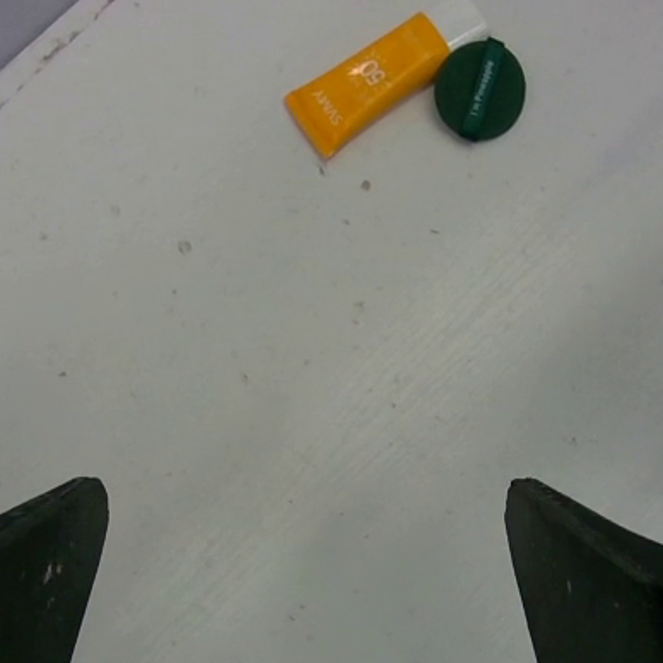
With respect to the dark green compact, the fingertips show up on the left side of the frame.
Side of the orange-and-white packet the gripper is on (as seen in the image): left
